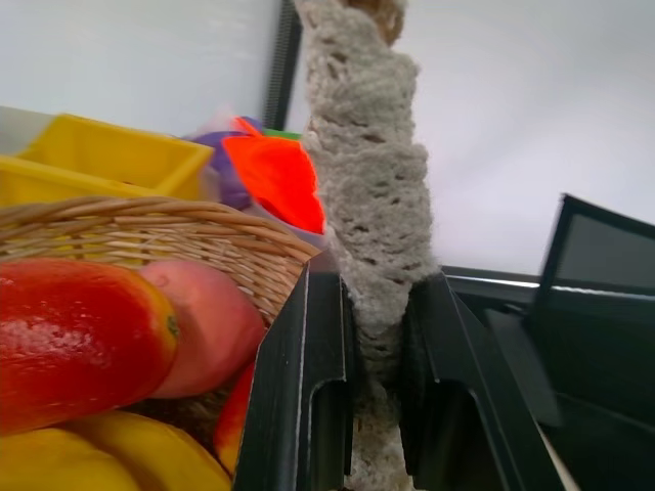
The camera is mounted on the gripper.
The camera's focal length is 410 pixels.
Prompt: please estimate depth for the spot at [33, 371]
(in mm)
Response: It's 121mm away.

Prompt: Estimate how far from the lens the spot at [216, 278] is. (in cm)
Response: The depth is 19.3cm.

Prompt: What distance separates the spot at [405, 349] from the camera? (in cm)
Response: 6.7cm.

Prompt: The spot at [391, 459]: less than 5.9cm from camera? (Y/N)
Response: N

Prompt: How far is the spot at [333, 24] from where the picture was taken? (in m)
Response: 0.061m.

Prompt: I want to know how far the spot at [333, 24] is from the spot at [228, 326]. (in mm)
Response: It comes to 148mm.

